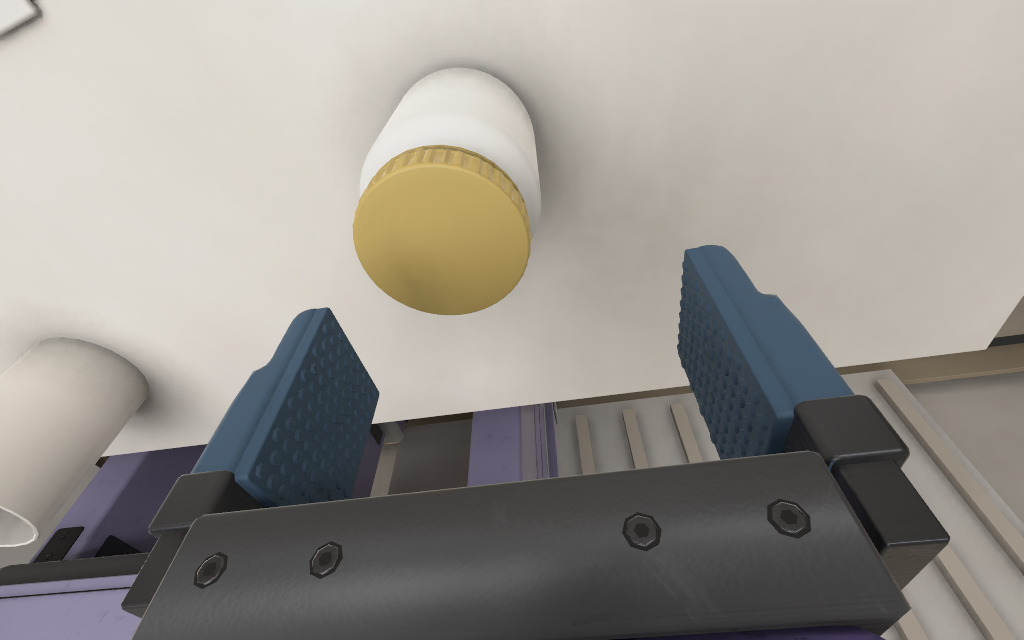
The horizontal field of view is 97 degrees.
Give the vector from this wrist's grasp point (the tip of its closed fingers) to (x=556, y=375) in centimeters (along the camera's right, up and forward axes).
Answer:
(3.4, -3.9, 21.1)

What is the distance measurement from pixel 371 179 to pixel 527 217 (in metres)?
0.052

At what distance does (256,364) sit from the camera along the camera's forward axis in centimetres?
33.4

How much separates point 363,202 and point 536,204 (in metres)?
0.064

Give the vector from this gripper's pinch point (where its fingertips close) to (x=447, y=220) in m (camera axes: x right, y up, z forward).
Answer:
(-0.021, 0.035, 0.014)

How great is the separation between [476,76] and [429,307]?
10.4cm

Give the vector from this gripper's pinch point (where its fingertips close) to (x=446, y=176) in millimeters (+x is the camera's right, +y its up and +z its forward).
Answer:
(-20, 46, 4)

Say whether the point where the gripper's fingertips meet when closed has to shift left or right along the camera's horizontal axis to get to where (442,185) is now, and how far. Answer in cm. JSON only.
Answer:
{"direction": "left", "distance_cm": 2.1}

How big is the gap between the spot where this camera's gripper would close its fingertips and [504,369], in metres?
0.209

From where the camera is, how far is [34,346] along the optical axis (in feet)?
1.029

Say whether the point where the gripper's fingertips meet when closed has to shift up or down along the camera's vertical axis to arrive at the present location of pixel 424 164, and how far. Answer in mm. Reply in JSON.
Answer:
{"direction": "up", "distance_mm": 49}

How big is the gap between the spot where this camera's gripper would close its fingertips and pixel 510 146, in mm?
69

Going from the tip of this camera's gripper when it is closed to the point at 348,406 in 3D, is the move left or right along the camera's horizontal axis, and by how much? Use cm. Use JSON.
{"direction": "left", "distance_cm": 4.6}

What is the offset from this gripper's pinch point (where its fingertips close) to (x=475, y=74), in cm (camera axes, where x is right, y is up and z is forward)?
(-1.6, 10.9, 6.4)

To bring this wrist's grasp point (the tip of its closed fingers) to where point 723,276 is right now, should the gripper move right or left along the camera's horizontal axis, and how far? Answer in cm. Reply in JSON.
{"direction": "right", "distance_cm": 4.8}

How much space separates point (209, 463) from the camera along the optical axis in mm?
89

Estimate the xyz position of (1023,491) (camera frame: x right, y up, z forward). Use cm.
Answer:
(128.2, -43.0, 113.3)

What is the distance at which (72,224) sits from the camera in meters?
0.258

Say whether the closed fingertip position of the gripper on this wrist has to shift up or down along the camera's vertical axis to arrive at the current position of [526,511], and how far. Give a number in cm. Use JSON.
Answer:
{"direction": "down", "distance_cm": 2.4}

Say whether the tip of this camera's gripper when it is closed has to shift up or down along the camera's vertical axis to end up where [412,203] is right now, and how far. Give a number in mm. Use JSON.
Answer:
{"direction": "up", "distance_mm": 39}
